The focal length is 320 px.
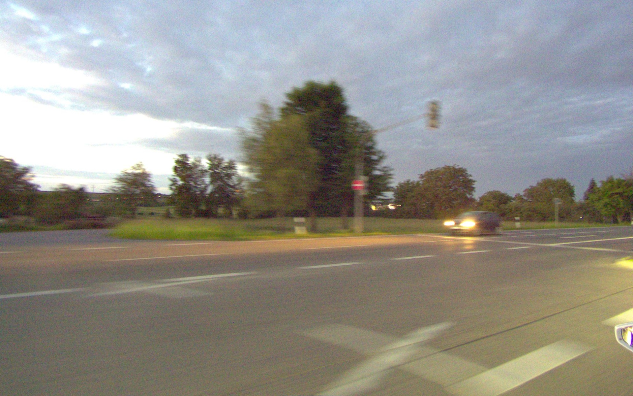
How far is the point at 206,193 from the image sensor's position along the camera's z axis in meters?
70.4

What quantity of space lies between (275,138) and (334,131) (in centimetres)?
776

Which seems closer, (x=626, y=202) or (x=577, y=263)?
(x=577, y=263)

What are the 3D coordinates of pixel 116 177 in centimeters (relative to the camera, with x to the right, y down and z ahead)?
(-3739, -409, 6008)

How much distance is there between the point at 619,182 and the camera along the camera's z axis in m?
47.3

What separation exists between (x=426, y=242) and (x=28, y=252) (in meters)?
14.3

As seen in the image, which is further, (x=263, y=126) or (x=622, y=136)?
(x=263, y=126)

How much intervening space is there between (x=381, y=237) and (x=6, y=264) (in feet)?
47.2

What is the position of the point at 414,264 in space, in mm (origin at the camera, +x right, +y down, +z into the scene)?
(2439, 1557, 8271)

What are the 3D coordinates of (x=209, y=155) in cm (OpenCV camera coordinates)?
(-2429, -945, 7198)

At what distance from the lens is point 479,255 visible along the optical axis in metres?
9.81

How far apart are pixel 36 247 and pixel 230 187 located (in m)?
60.6

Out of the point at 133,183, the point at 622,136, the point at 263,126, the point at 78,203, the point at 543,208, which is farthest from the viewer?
the point at 543,208

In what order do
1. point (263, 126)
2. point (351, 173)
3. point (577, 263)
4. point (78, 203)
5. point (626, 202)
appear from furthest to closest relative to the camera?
point (626, 202)
point (78, 203)
point (351, 173)
point (263, 126)
point (577, 263)

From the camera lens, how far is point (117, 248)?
11.3m

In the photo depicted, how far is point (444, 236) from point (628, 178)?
47.9 meters

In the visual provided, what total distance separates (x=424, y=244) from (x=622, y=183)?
52.9 meters

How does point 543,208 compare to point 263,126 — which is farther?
point 543,208

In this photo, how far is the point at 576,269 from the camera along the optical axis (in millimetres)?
7613

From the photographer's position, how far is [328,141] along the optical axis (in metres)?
25.5

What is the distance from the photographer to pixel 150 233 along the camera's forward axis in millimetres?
15747

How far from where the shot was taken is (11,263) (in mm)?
8119

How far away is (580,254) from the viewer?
33.5 feet
